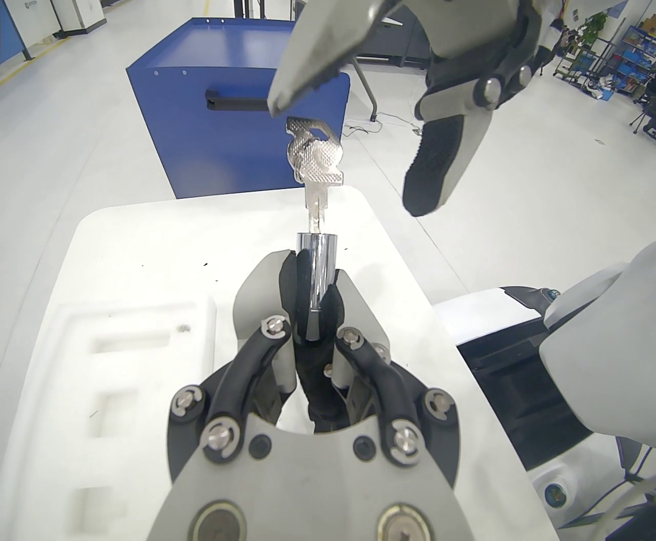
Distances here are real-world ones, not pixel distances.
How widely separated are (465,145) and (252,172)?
54.2 cm

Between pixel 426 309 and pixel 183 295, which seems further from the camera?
pixel 426 309

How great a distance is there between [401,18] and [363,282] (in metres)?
4.459

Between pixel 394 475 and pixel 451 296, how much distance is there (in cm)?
130.5

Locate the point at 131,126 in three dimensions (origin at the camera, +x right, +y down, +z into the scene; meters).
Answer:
(-1.440, -1.179, 1.839)

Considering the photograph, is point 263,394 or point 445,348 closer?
point 263,394

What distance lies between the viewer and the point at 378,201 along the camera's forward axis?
5.191 feet

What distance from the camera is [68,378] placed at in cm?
27.0

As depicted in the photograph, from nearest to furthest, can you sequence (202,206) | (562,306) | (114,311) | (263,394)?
1. (263,394)
2. (114,311)
3. (562,306)
4. (202,206)

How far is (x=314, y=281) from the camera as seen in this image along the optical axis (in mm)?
115

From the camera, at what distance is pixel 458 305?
2.427 ft

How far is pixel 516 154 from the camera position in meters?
2.154

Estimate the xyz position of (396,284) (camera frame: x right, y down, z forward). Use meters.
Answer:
(0.146, 0.015, 0.431)

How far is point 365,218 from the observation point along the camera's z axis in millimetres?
531

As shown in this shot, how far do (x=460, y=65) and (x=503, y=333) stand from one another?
2.621 ft

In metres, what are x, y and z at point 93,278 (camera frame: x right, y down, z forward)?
(-0.362, 0.005, 0.385)

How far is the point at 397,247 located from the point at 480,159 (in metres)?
1.435

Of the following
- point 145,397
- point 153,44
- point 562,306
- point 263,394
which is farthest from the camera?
point 153,44

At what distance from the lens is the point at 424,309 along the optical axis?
0.404 metres

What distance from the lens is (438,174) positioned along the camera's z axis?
0.382 feet

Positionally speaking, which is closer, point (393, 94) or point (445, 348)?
point (445, 348)

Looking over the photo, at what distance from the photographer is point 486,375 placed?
665mm

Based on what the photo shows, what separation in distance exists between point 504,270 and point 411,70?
374.1 centimetres
